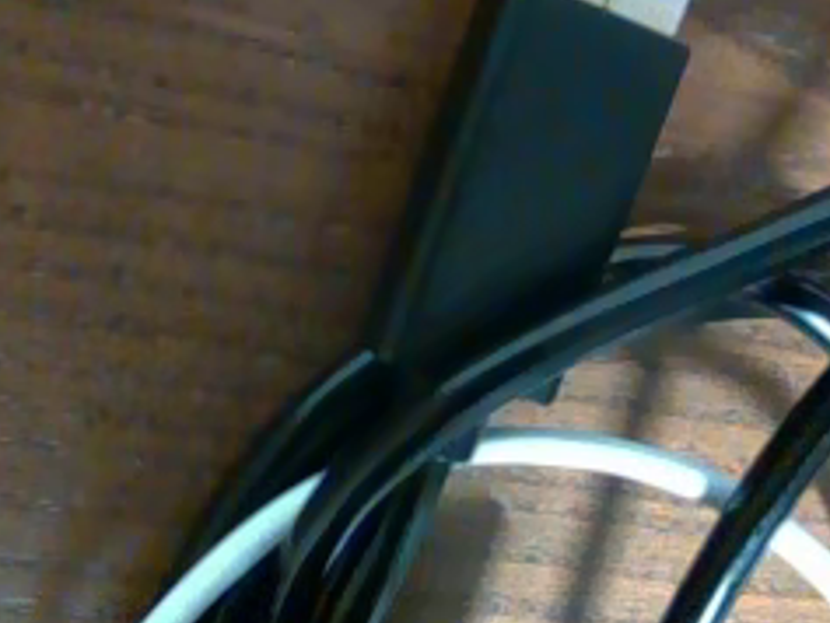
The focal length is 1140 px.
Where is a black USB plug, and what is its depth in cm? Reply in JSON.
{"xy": [569, 61], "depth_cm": 8.2}
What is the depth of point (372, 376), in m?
0.088
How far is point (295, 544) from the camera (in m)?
0.088
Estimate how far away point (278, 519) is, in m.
0.088
